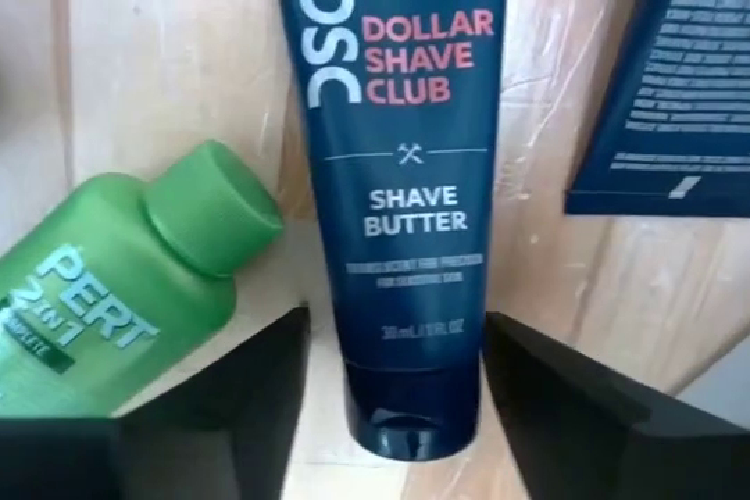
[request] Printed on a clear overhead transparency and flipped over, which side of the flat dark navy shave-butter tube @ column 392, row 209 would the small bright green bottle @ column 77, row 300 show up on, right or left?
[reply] right
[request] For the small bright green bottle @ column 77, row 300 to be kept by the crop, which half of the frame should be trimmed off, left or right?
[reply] right
